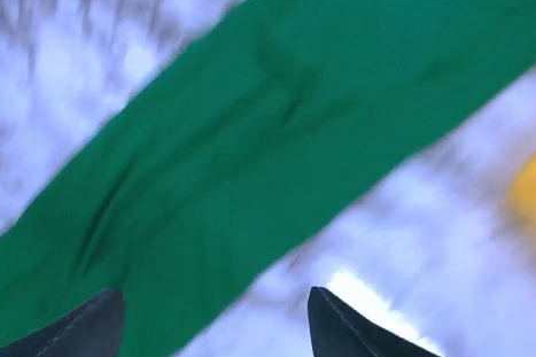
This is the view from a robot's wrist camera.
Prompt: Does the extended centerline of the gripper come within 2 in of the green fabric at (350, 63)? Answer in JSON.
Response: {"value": false}

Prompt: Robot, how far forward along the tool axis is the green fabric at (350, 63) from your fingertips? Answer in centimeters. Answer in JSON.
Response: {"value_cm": 26.7}

